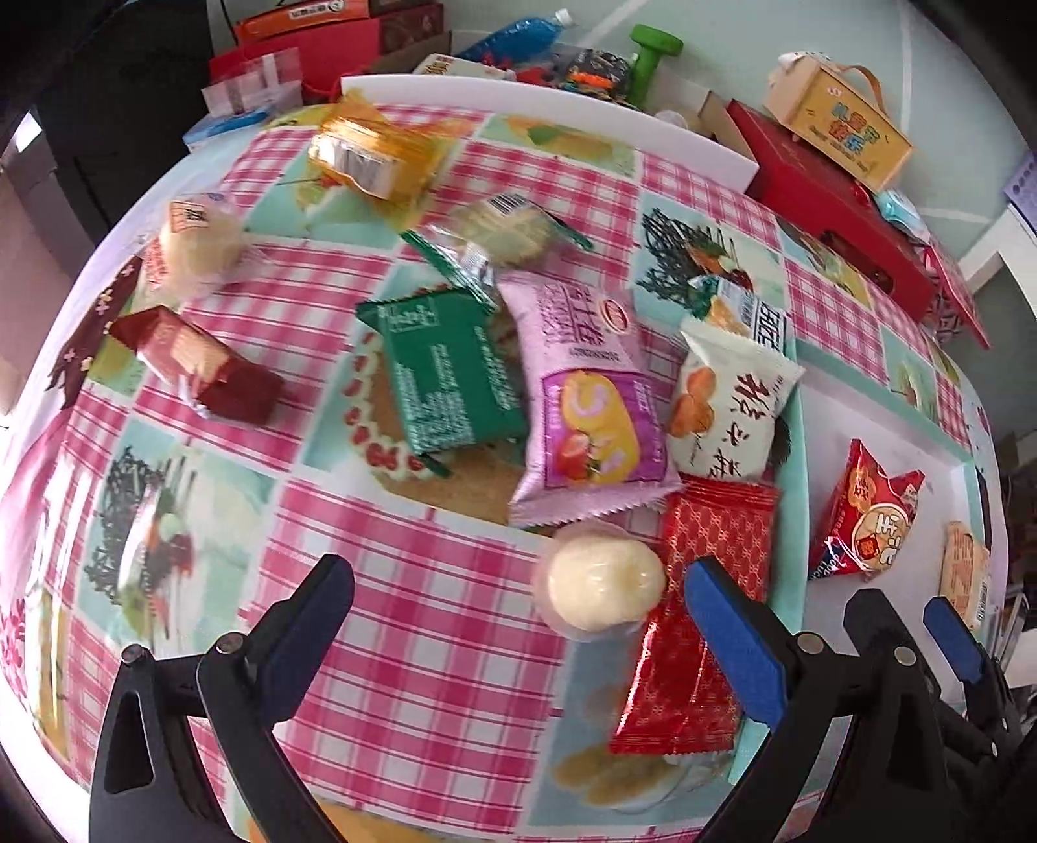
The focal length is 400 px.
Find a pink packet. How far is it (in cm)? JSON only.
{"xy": [595, 449], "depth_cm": 13.1}
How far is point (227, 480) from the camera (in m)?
0.139
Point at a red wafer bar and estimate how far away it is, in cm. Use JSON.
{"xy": [210, 376], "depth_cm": 10.8}
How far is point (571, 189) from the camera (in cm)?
21.9
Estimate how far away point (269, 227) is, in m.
0.187
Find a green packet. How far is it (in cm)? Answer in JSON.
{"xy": [452, 388], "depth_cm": 13.8}
